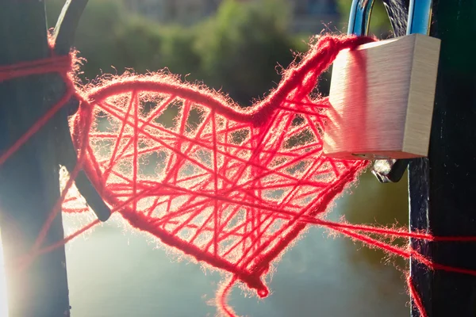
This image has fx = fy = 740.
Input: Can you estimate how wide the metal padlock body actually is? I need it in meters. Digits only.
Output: 0.036
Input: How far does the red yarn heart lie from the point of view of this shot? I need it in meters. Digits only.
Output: 0.263
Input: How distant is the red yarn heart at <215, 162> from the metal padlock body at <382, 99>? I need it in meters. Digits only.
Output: 0.064
